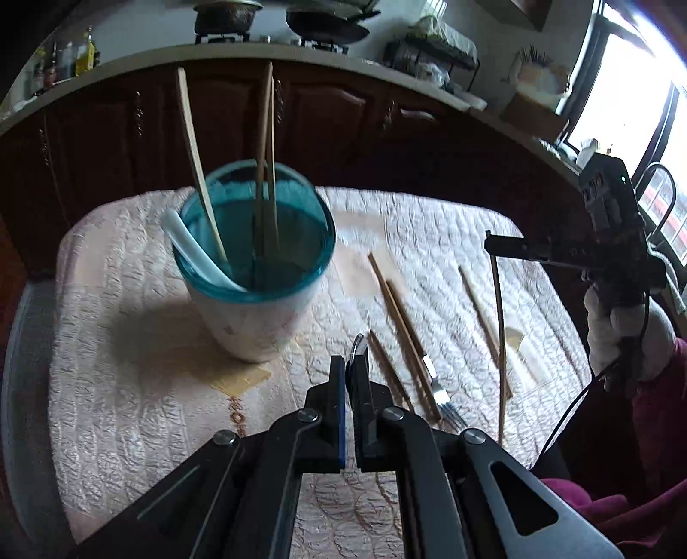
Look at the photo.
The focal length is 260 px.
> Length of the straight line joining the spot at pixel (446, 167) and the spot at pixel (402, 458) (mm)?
Approximately 1209 millimeters
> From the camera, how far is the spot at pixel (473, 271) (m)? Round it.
Approximately 0.43 meters
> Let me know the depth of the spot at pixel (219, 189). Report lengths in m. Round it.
Approximately 0.19 meters
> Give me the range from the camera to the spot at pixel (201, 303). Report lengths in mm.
Approximately 157 millimeters
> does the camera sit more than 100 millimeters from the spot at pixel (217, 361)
Yes
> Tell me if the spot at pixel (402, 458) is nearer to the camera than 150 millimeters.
Yes
